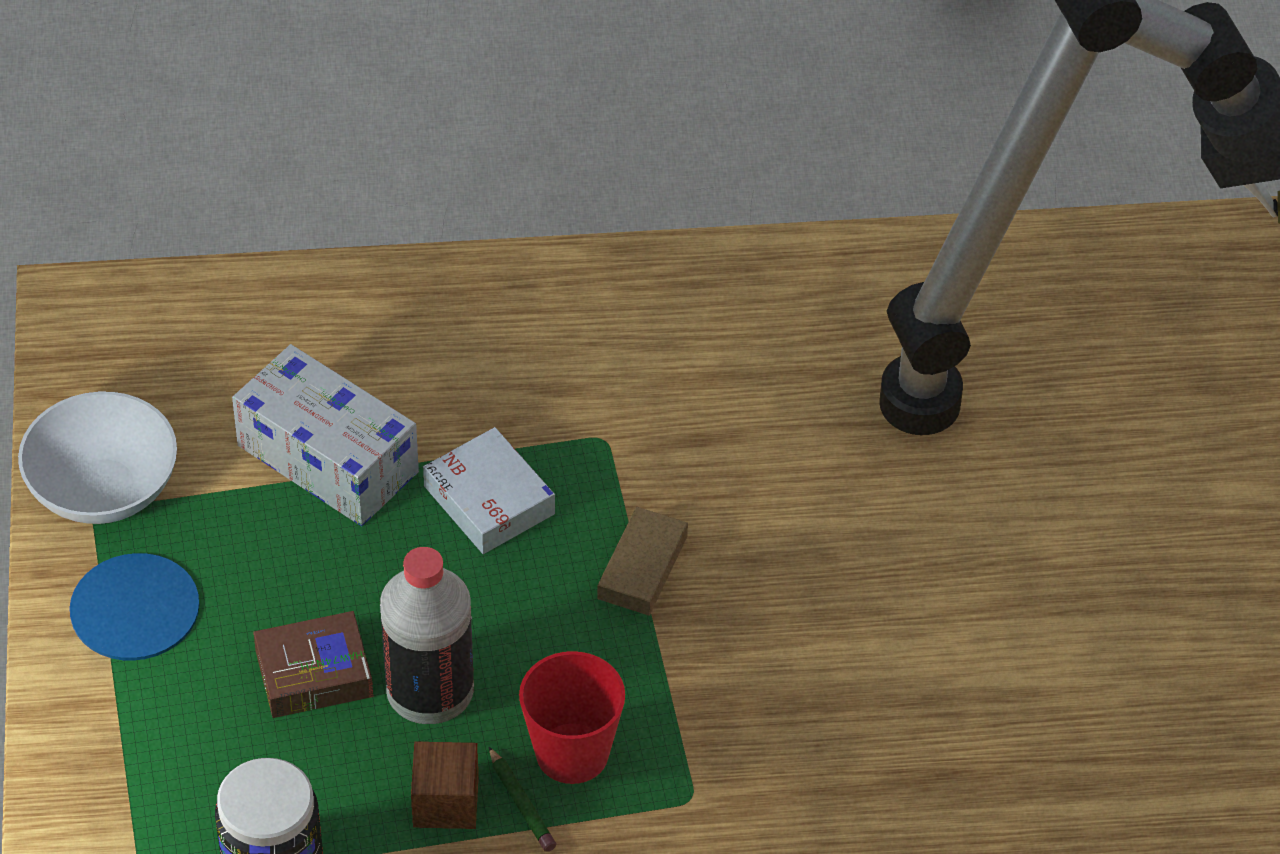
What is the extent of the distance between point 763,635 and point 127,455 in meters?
0.557

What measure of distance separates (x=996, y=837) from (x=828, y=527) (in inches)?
12.77

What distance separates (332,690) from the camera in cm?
295.2

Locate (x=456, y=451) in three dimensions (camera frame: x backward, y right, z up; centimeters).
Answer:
(-309.5, -15.2, -2.0)

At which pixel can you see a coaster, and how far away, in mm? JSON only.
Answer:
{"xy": [134, 606], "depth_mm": 3022}

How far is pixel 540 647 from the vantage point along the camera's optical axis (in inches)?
118.37

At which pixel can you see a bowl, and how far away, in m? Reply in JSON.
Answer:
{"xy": [98, 456], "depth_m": 3.117}

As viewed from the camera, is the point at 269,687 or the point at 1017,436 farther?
the point at 1017,436

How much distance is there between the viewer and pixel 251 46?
14.333 feet

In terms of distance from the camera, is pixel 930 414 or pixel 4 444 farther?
pixel 4 444

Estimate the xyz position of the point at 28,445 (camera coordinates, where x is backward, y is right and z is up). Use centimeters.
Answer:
(-308.0, -50.5, -1.5)

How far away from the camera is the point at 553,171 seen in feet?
13.947

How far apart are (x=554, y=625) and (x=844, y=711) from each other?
0.246 meters

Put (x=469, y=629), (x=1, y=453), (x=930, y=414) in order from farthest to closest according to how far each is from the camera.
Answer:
(x=1, y=453) > (x=930, y=414) > (x=469, y=629)

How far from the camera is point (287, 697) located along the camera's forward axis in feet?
9.655

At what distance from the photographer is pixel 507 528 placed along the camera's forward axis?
3.059 m

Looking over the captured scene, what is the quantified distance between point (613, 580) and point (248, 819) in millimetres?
398

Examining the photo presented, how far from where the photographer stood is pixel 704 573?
305.5cm

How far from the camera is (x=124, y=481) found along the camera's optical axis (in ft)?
10.176
